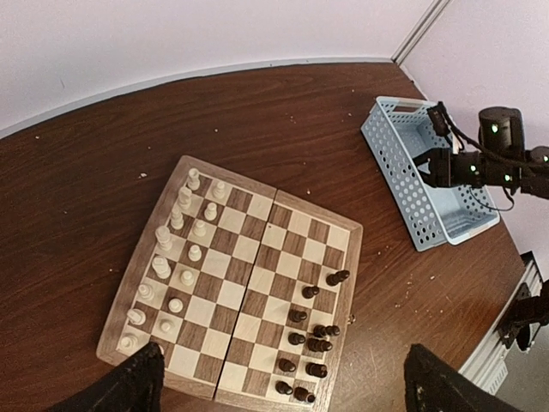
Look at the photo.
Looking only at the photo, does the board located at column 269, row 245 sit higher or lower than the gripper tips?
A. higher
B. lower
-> A
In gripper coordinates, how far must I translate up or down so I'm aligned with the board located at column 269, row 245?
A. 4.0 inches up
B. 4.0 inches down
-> B
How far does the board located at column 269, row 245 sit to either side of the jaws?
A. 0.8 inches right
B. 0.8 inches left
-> B
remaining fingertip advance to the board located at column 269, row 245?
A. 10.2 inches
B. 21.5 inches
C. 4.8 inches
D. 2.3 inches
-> A
